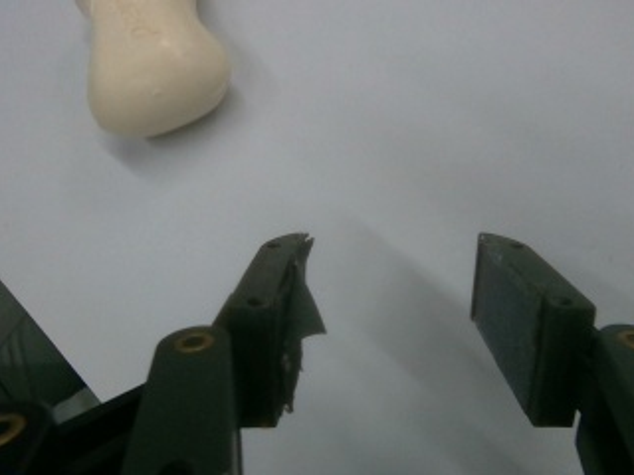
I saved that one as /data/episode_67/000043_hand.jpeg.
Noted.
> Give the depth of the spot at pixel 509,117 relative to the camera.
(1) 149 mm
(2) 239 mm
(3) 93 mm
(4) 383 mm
1
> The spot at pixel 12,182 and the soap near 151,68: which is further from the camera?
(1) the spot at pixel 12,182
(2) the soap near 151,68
1
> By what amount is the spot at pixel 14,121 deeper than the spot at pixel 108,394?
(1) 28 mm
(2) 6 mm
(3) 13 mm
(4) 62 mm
4
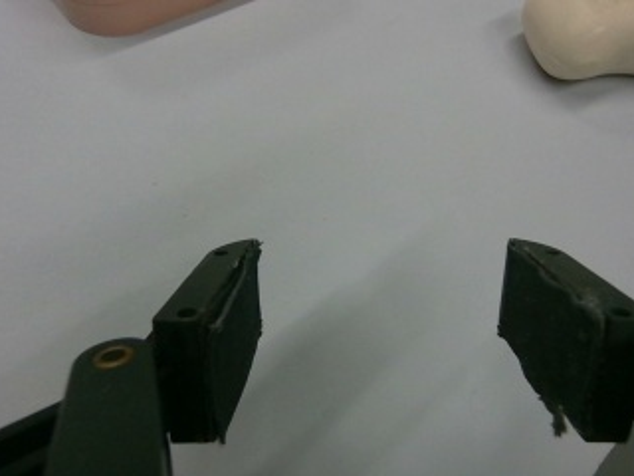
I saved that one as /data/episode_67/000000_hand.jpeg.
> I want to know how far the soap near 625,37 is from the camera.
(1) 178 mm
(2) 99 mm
1
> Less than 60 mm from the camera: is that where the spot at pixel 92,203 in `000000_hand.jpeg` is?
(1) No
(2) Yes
1
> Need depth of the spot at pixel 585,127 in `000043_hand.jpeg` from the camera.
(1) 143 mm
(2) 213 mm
1
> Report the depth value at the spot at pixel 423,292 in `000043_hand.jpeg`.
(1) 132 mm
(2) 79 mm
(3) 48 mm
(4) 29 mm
1
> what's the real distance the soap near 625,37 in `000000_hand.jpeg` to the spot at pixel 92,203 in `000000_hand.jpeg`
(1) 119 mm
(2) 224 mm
2
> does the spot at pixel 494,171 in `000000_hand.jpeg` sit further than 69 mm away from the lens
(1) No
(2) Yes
2
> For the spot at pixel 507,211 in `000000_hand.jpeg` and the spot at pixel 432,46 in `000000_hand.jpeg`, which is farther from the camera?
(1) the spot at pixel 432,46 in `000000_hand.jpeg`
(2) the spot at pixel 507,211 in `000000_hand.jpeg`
1
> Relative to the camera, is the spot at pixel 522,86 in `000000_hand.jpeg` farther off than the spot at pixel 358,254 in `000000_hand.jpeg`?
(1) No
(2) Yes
2
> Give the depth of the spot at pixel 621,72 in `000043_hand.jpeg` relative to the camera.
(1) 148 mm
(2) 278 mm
1
